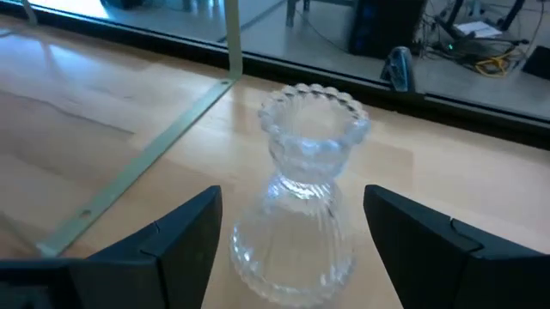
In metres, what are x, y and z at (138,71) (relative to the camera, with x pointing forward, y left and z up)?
(0.293, 0.143, 0.086)

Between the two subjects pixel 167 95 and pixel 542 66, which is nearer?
pixel 167 95

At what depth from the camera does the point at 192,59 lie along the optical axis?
31.4 centimetres

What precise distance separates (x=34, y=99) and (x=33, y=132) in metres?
0.05

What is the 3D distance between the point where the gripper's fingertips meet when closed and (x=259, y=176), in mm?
87

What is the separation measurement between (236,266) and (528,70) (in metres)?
3.04

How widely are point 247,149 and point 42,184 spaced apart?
137 mm

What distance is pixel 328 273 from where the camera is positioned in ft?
0.48

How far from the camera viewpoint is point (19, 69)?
11.26 inches

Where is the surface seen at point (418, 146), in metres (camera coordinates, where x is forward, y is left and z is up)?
(0.226, -0.118, 0.005)

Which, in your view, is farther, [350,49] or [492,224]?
[350,49]

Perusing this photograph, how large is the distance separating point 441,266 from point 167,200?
15.2cm

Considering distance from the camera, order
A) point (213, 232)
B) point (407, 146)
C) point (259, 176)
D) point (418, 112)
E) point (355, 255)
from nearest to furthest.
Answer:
point (213, 232)
point (355, 255)
point (259, 176)
point (407, 146)
point (418, 112)

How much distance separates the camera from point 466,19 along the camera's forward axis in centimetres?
269.1

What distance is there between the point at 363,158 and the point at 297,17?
2764 millimetres

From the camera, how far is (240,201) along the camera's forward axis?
0.18 metres

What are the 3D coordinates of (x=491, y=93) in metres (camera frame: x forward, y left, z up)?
(1.987, -1.572, 0.424)

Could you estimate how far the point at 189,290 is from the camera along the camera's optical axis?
0.239ft

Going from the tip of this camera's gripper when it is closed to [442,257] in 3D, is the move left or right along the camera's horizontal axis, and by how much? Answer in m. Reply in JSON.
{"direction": "right", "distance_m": 0.030}

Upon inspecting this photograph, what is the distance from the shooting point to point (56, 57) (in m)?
0.31

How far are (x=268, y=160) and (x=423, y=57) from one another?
2.68 metres

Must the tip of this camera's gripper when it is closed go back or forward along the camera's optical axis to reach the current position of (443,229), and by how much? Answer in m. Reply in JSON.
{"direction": "back", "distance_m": 0.040}

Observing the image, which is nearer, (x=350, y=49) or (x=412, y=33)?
(x=412, y=33)

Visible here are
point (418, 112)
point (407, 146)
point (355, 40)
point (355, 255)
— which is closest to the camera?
point (355, 255)

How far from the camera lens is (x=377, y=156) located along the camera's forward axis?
21.4 centimetres

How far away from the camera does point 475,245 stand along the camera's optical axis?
2.43 inches

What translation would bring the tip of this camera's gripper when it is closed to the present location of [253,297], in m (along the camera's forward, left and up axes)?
(0.026, 0.020, -0.052)
